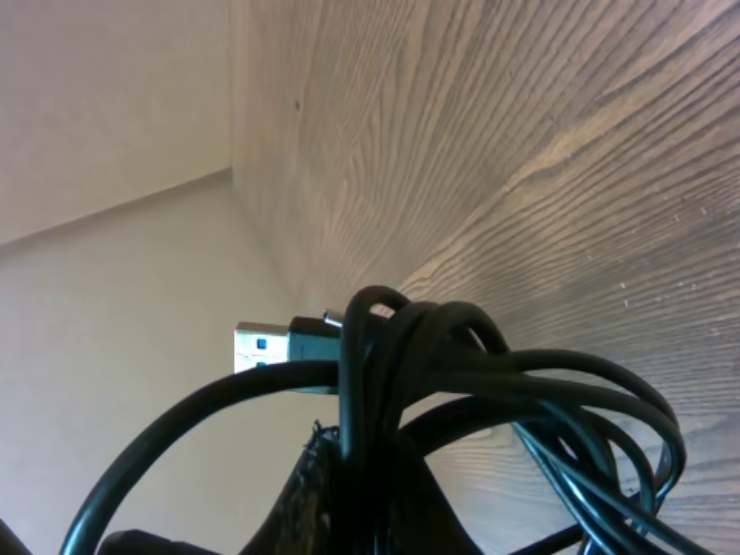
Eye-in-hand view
the spot at pixel 395,278 camera range = 512 millimeters
est. distance the spot at pixel 637,84 to the spot at pixel 395,278 = 327 millimeters
the spot at pixel 63,483 distance to camera = 753 millimeters
the spot at pixel 111,31 to the spot at pixel 150,376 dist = 526 millimeters
depth at the spot at pixel 150,376 = 827 millimeters
